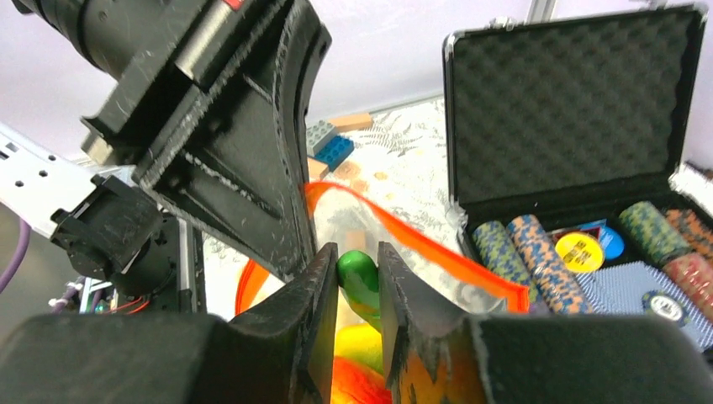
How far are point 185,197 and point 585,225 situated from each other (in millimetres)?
458

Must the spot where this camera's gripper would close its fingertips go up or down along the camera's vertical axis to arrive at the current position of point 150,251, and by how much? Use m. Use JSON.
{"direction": "down", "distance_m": 0.032}

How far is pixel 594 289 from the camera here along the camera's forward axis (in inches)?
15.12

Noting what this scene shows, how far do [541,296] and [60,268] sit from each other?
1.946 ft

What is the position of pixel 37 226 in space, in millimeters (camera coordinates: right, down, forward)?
(-291, 19, 324)

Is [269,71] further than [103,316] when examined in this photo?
Yes

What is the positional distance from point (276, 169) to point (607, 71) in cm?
43.9

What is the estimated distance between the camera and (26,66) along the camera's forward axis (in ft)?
1.705

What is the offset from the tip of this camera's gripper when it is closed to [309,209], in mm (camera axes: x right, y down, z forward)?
(-21, -17, 9)

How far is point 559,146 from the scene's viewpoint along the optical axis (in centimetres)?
44.3

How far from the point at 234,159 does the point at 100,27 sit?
7.0 cm

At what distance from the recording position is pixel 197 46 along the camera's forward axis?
0.420ft

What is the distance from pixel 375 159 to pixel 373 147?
0.097 feet

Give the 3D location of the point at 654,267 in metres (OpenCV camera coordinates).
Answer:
(0.330, 0.068, 0.402)

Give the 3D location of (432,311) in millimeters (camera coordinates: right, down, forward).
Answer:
(16, 23, 78)

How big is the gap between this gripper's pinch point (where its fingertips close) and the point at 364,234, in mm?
16

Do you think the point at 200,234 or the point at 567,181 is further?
the point at 200,234

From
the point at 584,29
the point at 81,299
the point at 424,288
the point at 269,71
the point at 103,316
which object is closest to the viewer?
the point at 103,316

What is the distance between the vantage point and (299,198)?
0.505ft

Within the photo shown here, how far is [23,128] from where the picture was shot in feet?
1.891

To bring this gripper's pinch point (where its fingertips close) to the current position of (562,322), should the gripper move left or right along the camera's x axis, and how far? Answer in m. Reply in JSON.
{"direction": "right", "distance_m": 0.019}

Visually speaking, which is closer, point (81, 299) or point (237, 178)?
point (237, 178)

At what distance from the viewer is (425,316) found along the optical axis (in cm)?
7.5

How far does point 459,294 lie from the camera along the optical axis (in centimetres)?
16.0

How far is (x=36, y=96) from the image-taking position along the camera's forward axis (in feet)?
1.805

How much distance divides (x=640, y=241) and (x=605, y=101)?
169 mm

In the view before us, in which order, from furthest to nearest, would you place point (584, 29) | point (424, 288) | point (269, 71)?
point (584, 29) > point (269, 71) > point (424, 288)
